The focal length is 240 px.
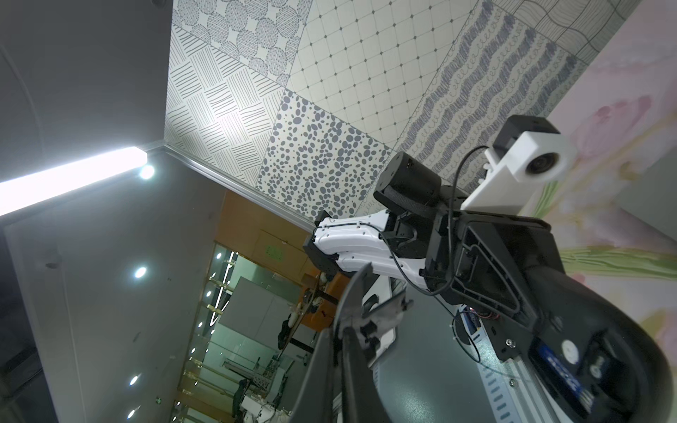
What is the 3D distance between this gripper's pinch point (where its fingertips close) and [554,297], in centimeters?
13.9

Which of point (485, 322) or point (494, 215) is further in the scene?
point (485, 322)

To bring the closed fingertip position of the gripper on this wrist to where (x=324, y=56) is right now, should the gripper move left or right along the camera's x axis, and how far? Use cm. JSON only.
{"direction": "left", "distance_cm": 2.8}

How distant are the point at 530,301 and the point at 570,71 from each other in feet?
2.175

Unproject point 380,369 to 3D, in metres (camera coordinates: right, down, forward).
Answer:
(0.139, 0.465, 0.724)

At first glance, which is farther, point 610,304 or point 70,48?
point 70,48

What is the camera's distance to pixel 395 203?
0.296 meters

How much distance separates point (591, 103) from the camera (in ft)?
1.449

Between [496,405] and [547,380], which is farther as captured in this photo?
[496,405]

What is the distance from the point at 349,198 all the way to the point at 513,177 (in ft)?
1.908

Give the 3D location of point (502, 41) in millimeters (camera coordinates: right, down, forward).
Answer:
(381, -351, 537)

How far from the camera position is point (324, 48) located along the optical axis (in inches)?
23.55

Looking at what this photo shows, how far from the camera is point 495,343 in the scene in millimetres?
405

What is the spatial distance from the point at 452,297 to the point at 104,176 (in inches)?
30.29

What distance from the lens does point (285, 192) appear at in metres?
0.798

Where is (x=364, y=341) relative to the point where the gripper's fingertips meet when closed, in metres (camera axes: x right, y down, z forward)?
(0.012, 0.004, 0.009)

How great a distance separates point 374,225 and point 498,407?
12.57 inches

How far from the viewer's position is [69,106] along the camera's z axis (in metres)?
1.575

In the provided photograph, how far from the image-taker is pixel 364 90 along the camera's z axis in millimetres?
625

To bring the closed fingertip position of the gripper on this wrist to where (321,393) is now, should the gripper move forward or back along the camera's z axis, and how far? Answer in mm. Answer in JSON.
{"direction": "back", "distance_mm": 32}

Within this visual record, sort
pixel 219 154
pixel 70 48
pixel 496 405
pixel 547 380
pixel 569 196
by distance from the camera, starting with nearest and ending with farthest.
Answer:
pixel 547 380
pixel 496 405
pixel 569 196
pixel 219 154
pixel 70 48

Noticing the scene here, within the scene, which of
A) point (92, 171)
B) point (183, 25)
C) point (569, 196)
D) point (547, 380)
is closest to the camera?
point (547, 380)

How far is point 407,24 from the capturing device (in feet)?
1.811

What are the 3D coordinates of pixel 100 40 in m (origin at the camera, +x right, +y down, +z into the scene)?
(-1.593, -1.051, 1.601)

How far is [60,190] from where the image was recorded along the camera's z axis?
0.485m

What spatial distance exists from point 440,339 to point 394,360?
197 mm

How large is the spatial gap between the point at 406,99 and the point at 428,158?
0.535 feet
